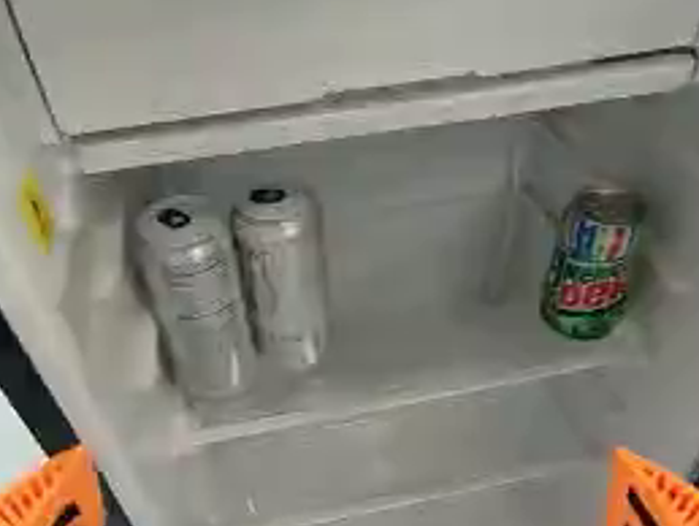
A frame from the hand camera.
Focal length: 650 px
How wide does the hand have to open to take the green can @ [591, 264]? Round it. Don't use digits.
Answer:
Six centimetres
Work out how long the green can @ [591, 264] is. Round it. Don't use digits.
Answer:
Thirteen centimetres
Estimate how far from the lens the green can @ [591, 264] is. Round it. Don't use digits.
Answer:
Forty-eight centimetres
